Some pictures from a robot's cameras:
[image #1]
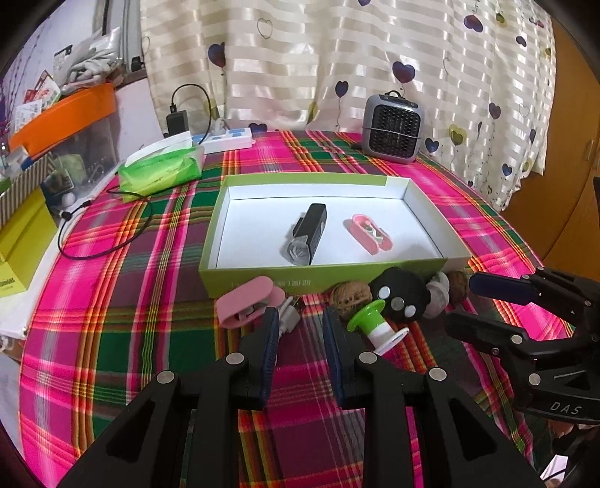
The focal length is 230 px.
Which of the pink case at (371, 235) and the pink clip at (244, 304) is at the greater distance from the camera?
The pink case is more distant.
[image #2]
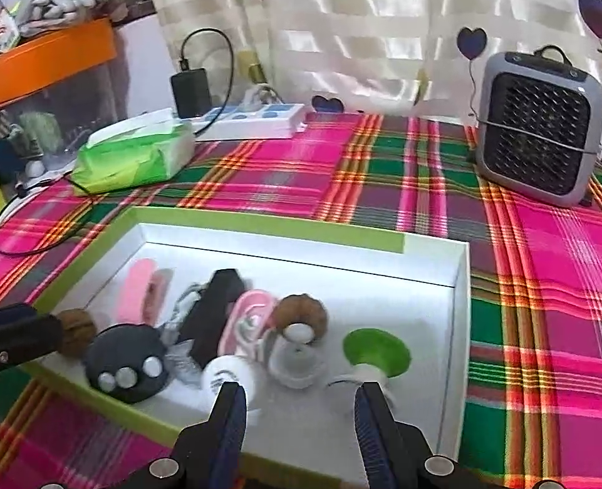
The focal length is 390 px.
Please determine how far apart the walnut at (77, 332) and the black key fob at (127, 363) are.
Roughly 5.4 cm in a straight line.
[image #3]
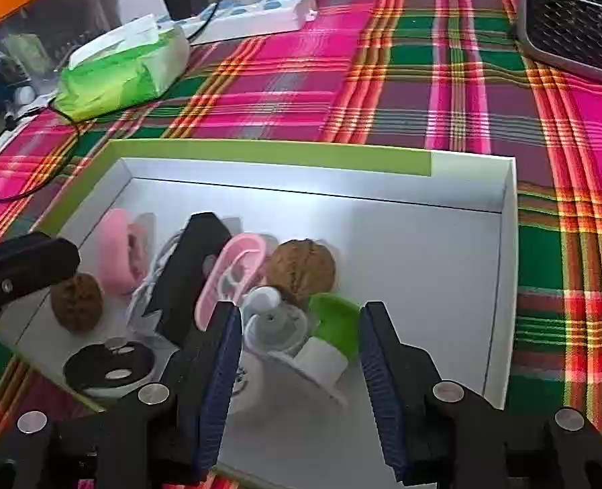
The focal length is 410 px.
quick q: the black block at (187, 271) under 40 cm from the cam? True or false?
True.
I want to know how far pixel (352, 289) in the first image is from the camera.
Depth: 16.2 cm.
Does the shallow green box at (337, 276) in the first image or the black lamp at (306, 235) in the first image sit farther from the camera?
It's the black lamp.
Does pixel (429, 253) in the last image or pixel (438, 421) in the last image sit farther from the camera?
Pixel (429, 253) in the last image is deeper.
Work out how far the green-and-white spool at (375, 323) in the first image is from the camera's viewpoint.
Close to 14.4 cm.
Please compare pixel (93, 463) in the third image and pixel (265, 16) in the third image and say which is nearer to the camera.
That's pixel (93, 463) in the third image.
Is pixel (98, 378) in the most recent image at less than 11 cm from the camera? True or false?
False.
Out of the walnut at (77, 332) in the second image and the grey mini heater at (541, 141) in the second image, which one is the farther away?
The grey mini heater is more distant.
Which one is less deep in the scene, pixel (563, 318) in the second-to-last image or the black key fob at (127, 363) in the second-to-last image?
That's the black key fob at (127, 363) in the second-to-last image.
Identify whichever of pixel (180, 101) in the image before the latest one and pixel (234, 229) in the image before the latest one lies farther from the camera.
Pixel (180, 101) in the image before the latest one is more distant.
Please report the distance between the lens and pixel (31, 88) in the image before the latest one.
That's 42.6 cm.
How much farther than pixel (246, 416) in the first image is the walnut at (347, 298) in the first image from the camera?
The walnut at (347, 298) in the first image is farther by 4.2 cm.
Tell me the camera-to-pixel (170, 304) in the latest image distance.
16.7 cm.
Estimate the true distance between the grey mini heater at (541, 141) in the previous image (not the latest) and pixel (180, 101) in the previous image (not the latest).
Just about 44.3 cm.
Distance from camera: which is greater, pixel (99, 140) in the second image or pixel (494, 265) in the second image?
Pixel (99, 140) in the second image is further.
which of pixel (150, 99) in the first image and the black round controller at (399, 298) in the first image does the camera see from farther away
Pixel (150, 99) in the first image is more distant.
